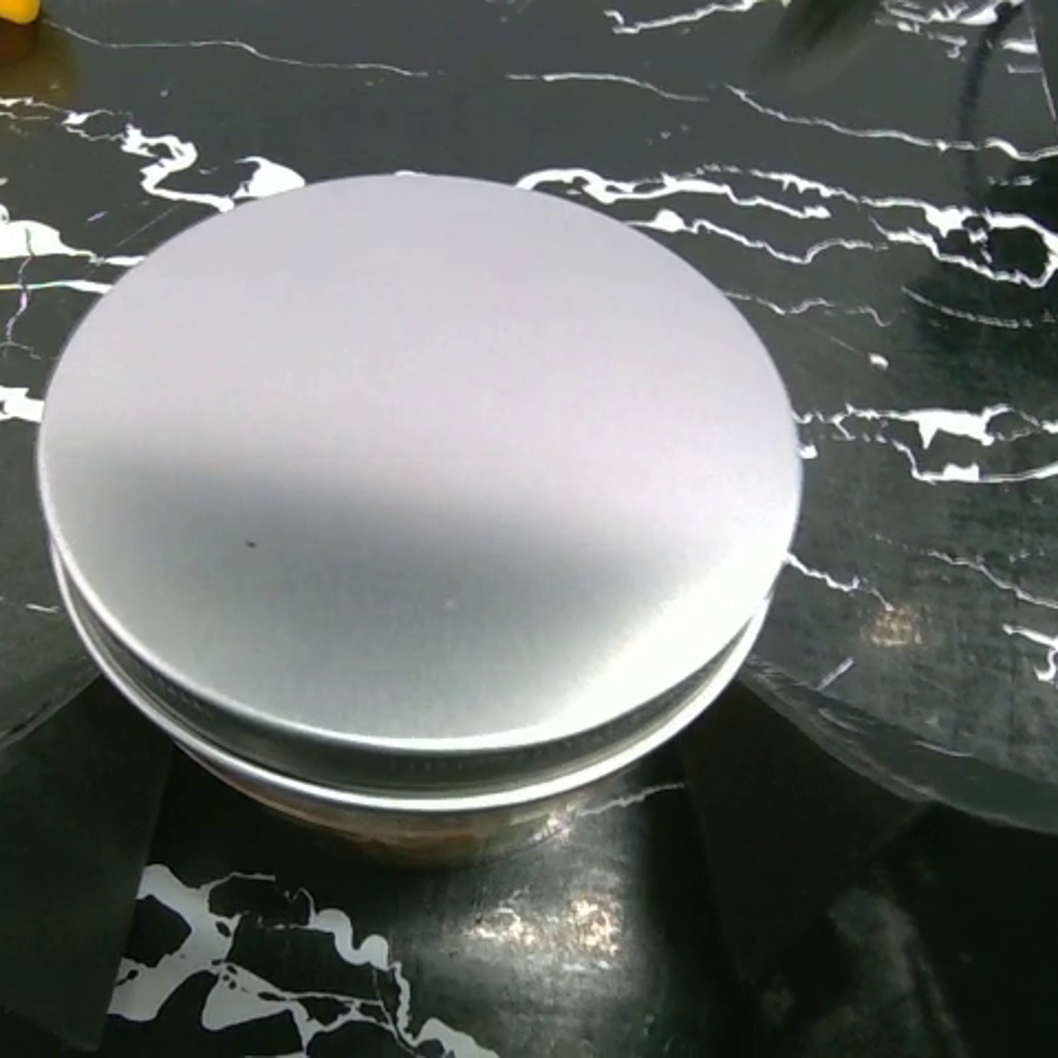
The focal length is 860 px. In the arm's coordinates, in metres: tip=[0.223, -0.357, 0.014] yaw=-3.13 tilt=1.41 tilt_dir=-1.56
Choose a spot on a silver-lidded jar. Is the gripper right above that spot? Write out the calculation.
Silver-lidded jar: pixel (422, 463)
Where the gripper would land: (430, 648)
Offset right in the image ≈ 0.000 m
Offset up in the image ≈ -0.007 m (measured in the arm's xy plane; from this camera angle, the point appears above the landing spot)
Image right, in the arm's axes = (cos(yaw), sin(yaw)) = (cos(-3.13), sin(-3.13)) = (-1.000, -0.012)
Image up, in the arm's axes = (-sin(yaw), cos(yaw)) = (0.012, -1.000)
Move = offset right × image right + offset up × image up = 0.000 × (-1.000, -0.012) + (-0.007) × (0.012, -1.000) = (0.000, 0.007) m
Goal = tip + move = (0.223, -0.357) + (0.000, 0.007) = (0.223, -0.350) m
Distance to move = √(0.000² + 0.007²) = 0.007 m
Lined up (within 0.02 m)? 0.007 < 0.02, so yes
